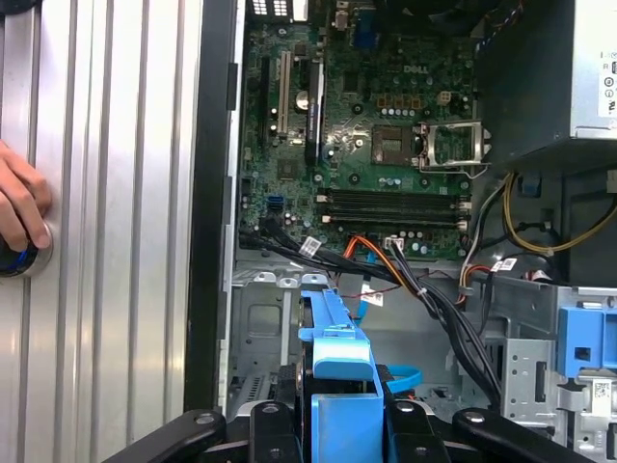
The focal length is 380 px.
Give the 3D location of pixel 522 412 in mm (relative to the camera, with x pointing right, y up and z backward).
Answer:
(149, -122, -262)

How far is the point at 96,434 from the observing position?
0.41 meters

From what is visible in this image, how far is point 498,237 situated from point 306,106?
248 millimetres

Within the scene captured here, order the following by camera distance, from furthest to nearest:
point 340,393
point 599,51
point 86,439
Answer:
point 86,439
point 599,51
point 340,393

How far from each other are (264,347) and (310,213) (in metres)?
0.15

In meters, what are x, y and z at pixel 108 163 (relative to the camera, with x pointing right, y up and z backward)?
(-0.218, 0.080, -0.420)

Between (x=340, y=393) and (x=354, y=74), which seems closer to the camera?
(x=340, y=393)

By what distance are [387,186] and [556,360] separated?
218 mm

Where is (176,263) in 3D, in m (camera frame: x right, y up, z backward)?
(-0.142, -0.031, -0.419)

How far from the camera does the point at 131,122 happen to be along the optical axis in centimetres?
42.1

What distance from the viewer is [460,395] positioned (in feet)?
1.33

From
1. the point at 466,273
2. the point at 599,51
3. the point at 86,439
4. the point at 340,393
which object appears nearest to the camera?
the point at 340,393

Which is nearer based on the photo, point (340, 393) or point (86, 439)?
point (340, 393)

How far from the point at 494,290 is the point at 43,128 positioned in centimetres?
49.6

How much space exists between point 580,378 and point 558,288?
0.06 m

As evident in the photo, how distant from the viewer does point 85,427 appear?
414 millimetres

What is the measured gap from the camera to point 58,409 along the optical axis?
0.41 m

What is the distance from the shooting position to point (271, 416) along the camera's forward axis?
0.10m

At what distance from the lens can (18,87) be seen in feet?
1.38

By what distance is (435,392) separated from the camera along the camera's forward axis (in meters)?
0.41

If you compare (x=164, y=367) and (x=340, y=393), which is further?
(x=164, y=367)

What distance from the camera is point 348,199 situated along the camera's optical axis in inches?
15.67

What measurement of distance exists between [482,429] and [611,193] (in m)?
0.35
